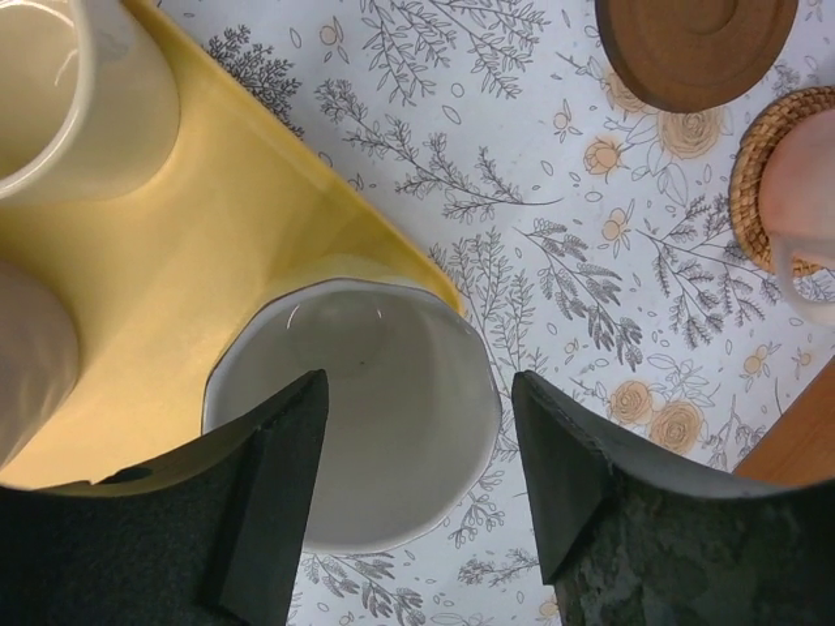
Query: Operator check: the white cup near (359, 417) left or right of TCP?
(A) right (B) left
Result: B
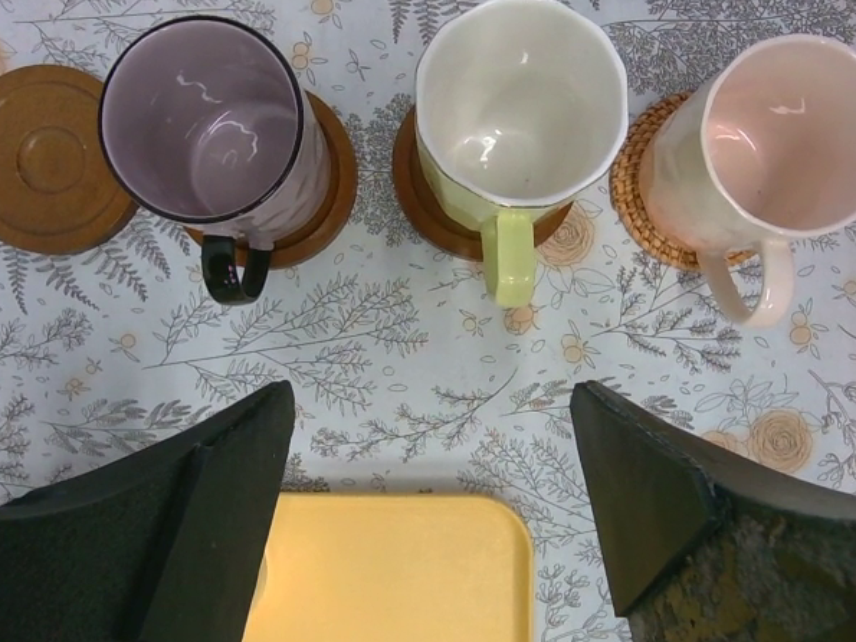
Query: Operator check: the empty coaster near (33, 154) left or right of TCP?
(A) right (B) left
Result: B
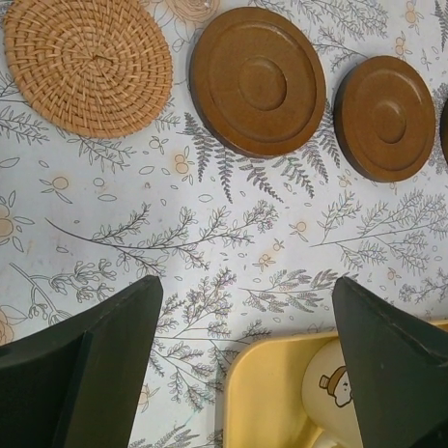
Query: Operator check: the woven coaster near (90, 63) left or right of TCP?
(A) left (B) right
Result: A
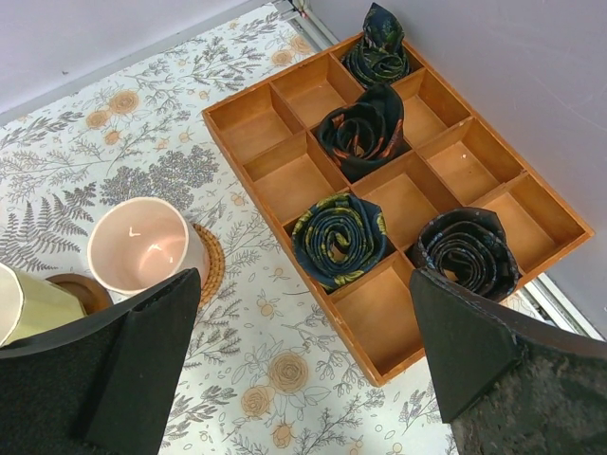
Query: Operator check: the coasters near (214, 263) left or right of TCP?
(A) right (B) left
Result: B
